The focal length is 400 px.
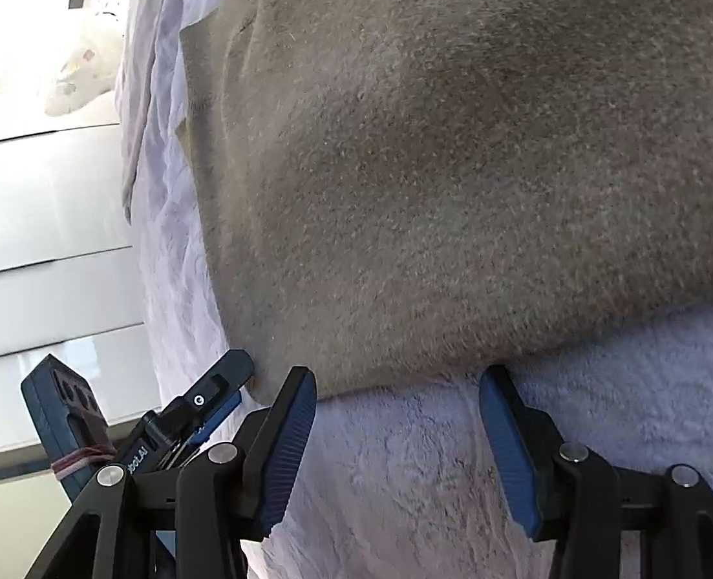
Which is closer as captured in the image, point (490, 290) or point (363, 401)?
point (490, 290)

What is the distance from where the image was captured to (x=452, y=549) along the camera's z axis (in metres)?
0.134

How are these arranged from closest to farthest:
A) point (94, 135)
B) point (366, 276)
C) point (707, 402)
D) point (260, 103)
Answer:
point (707, 402)
point (366, 276)
point (260, 103)
point (94, 135)

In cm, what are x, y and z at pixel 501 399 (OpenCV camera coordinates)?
(3.7, 2.9, 9.6)

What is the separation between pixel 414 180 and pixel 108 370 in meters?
1.880

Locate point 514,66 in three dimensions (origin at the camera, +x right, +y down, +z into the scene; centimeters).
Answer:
(4.0, -5.9, 8.6)

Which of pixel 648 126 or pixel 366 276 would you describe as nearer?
pixel 648 126

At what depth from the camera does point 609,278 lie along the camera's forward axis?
0.078 m

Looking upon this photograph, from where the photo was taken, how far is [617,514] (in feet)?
0.175

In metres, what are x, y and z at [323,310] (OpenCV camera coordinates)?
(-0.015, 0.009, 0.175)

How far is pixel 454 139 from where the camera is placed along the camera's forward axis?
0.354 ft

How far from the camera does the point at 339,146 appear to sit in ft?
0.472

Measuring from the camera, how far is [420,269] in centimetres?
12.7

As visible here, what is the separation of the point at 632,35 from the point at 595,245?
53 mm

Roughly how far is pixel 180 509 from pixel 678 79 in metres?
0.136

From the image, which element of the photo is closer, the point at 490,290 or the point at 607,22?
the point at 607,22

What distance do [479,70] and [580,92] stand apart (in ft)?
0.098

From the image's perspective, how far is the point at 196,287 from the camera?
0.347 meters

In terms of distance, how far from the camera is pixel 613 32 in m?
0.064

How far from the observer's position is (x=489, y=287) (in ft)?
0.349

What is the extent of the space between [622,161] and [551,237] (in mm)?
27

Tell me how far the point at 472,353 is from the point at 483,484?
4.9 centimetres

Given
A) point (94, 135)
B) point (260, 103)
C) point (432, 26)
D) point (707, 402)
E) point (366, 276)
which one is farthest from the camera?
point (94, 135)
